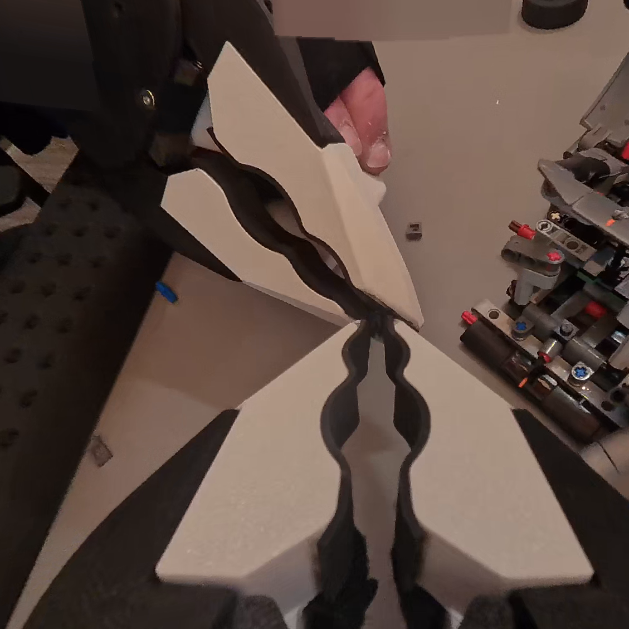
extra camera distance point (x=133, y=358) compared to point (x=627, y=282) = 4 inches
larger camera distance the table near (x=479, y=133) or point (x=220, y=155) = the table near (x=479, y=133)
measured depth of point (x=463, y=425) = 3 inches
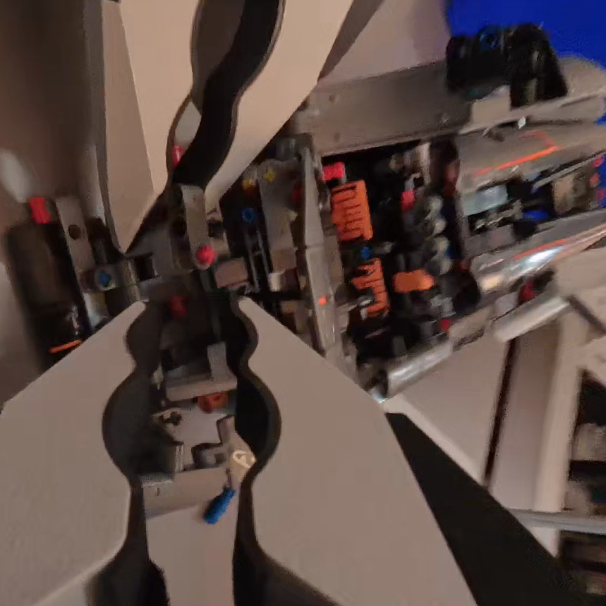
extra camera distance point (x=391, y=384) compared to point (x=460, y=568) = 7 inches
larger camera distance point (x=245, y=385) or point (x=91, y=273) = point (x=91, y=273)
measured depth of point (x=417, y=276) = 10 inches
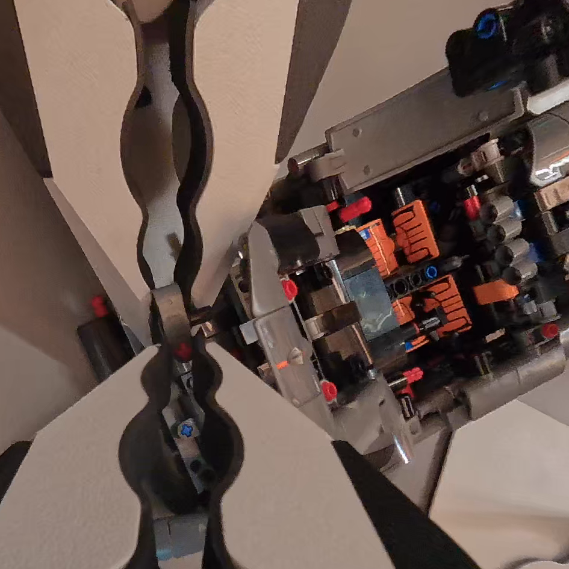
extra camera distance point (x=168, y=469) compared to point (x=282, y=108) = 1 inch
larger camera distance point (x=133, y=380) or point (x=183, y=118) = point (x=183, y=118)
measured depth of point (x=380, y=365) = 8 inches
